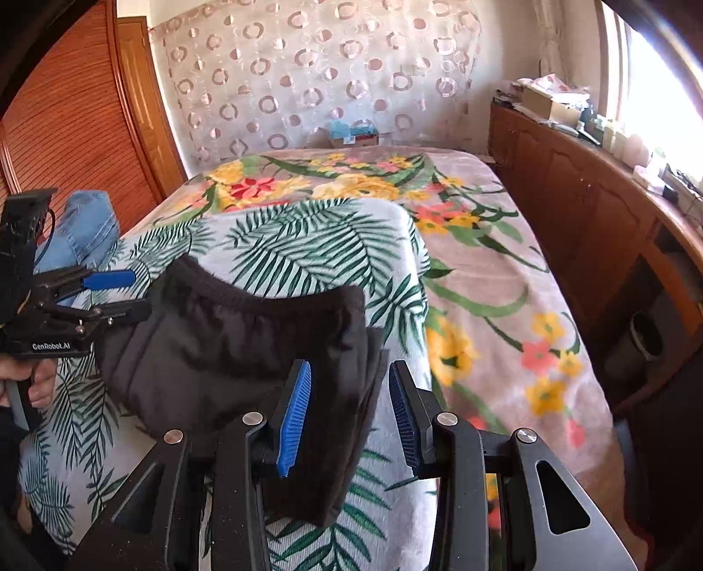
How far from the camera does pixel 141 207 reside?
0.945 meters

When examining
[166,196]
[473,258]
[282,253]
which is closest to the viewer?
[282,253]

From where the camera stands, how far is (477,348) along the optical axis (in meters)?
0.442

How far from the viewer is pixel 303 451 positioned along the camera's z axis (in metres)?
0.120

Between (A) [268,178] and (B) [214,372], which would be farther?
(A) [268,178]

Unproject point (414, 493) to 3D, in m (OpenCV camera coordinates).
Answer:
(0.032, 0.097, 0.107)

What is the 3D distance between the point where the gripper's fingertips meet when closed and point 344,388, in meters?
0.011

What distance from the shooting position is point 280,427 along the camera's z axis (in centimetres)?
7.3

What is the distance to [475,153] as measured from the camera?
1592 millimetres

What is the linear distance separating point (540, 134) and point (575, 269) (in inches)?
27.90

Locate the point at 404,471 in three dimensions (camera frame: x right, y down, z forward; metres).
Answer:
(0.028, 0.088, 0.117)

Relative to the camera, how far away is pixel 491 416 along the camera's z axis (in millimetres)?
355

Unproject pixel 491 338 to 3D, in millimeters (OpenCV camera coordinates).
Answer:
(263, 72, 451)

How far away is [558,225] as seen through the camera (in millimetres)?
942

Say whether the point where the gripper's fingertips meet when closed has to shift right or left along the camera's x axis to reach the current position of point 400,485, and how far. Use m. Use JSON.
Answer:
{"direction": "right", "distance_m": 0.024}

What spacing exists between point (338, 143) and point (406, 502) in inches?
70.96

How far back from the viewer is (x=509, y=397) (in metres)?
0.368

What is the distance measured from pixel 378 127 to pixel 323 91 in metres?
0.464

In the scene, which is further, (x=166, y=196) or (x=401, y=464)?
(x=166, y=196)

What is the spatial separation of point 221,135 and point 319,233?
2038mm

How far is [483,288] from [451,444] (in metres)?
0.536

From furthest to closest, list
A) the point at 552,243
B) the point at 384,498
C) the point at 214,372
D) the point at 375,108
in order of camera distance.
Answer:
the point at 375,108
the point at 552,243
the point at 214,372
the point at 384,498

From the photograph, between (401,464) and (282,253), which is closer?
(401,464)

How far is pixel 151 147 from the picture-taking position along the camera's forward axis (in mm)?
1374

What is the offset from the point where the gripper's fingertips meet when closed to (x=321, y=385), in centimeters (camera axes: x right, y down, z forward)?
(-1.6, 0.8, 0.8)

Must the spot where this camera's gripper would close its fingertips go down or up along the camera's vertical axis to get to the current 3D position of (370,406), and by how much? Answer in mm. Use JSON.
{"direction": "down", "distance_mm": 22}

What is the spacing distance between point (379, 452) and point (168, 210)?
1164mm
